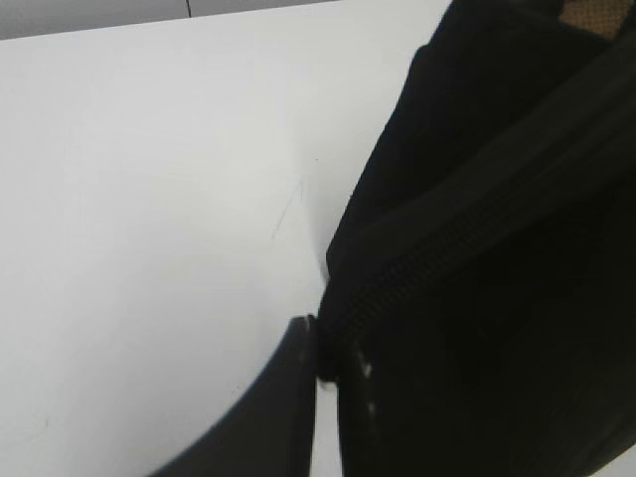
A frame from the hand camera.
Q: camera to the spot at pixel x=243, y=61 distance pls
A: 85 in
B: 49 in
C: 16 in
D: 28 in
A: C
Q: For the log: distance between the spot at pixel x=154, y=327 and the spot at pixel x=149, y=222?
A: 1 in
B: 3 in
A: B
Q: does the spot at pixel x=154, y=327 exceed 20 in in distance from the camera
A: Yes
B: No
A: B
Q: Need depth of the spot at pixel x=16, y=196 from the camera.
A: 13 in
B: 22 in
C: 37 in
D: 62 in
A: A
